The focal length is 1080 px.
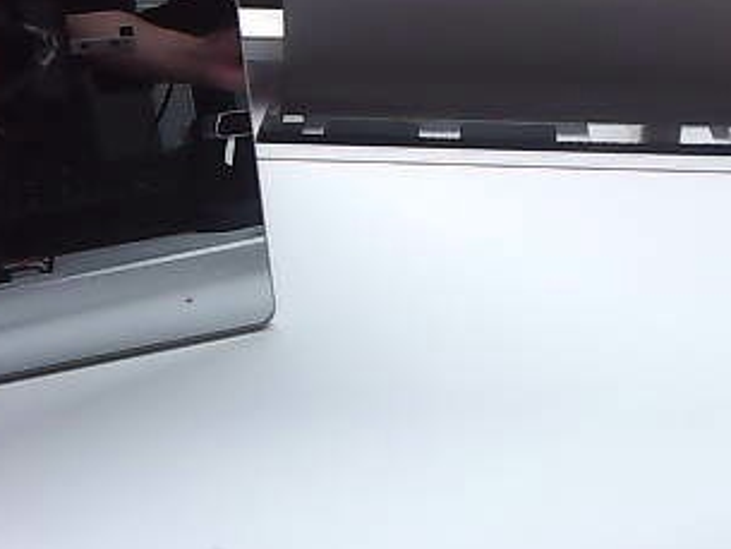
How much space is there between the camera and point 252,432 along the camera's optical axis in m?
0.352

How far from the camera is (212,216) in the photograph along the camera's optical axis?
1.243 feet

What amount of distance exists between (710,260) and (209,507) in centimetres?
22.7

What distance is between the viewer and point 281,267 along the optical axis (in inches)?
17.19

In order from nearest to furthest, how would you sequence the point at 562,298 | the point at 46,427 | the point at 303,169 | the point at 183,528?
the point at 183,528 → the point at 46,427 → the point at 562,298 → the point at 303,169

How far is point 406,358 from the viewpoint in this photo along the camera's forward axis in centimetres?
38.3

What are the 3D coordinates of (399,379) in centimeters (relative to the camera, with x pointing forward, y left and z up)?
(37.4, -1.2, -3.6)

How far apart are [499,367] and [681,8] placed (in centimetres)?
26.6

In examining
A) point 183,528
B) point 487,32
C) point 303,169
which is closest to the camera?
point 183,528

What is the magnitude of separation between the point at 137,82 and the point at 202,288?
0.076m

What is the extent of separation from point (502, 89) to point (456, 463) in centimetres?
28.9

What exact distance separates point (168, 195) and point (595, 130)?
25.5 cm

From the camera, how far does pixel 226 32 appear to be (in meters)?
0.359

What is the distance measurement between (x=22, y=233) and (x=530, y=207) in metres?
0.216

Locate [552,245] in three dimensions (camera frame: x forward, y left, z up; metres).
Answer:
(0.446, -0.077, 0.012)

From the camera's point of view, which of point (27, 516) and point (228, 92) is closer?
point (27, 516)

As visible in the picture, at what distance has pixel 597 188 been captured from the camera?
0.486 meters

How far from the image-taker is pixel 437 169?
19.93 inches

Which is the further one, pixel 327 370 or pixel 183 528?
pixel 327 370

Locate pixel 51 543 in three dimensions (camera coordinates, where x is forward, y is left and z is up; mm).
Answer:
(315, 88, -75)

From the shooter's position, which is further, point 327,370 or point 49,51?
point 327,370

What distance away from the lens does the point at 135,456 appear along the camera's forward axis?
0.344 metres

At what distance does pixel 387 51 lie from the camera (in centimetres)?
57.6
